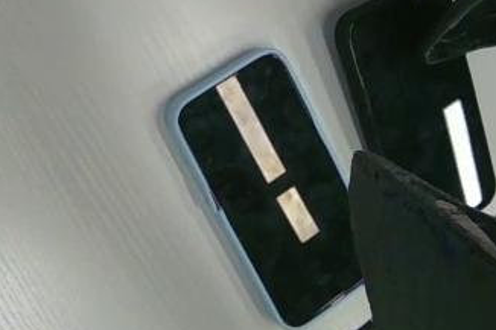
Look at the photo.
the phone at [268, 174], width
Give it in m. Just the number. 0.073
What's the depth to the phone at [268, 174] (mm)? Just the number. 355
